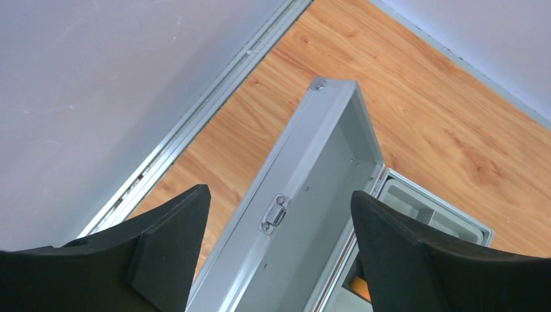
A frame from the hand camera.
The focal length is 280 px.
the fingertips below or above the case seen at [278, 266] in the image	above
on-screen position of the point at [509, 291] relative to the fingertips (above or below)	below
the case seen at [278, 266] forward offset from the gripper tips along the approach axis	0.020 metres
